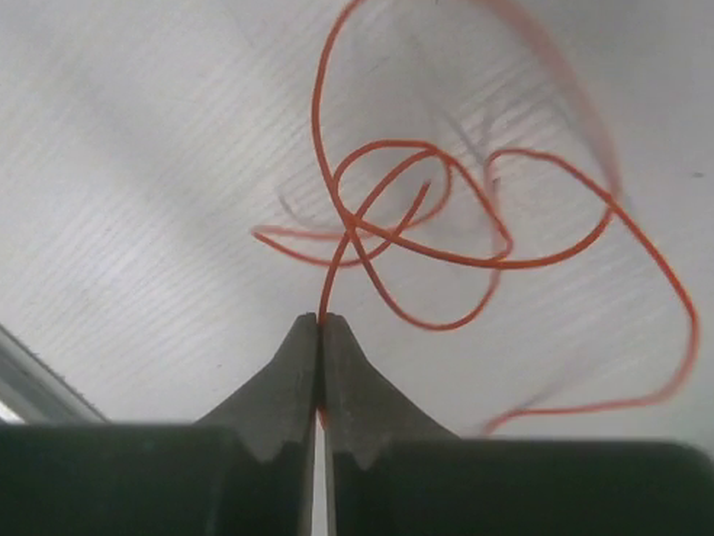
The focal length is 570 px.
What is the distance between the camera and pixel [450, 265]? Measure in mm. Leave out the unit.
211
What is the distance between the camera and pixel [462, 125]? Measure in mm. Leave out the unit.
188
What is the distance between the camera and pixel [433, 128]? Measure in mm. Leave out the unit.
189
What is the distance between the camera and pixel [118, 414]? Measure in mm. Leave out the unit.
261
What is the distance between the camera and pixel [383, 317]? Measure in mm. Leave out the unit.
223
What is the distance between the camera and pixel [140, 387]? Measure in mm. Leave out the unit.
251
